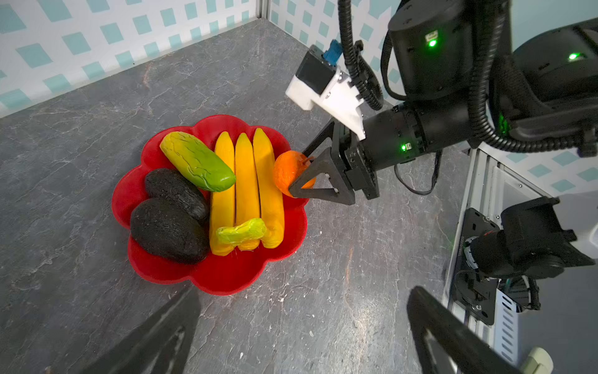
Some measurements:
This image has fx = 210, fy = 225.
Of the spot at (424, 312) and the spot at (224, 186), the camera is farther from the spot at (224, 186).
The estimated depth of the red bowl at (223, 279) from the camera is 0.25 meters.
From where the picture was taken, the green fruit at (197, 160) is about 0.27 meters away.
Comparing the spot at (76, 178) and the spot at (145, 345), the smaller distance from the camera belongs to the spot at (145, 345).
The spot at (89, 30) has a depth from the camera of 0.37 meters.
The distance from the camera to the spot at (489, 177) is 0.51 meters.
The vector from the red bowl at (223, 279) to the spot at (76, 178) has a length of 0.26 meters.
